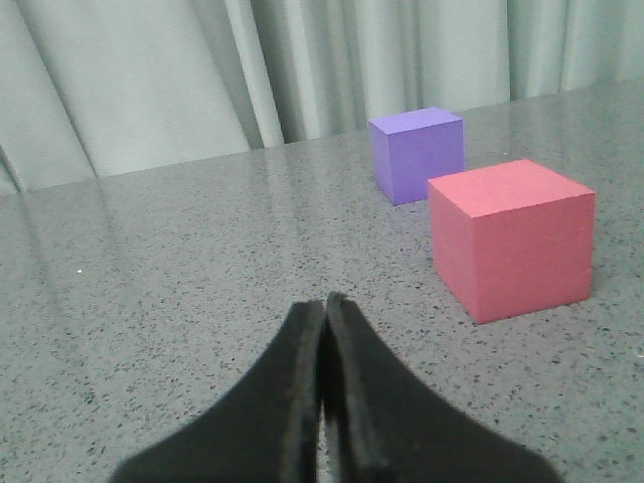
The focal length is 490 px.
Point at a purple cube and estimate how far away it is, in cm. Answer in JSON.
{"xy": [417, 145], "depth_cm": 38.0}
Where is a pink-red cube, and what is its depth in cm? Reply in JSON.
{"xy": [513, 221], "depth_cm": 22.5}
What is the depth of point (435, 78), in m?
0.655
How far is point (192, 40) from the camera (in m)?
0.579
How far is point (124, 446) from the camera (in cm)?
20.8
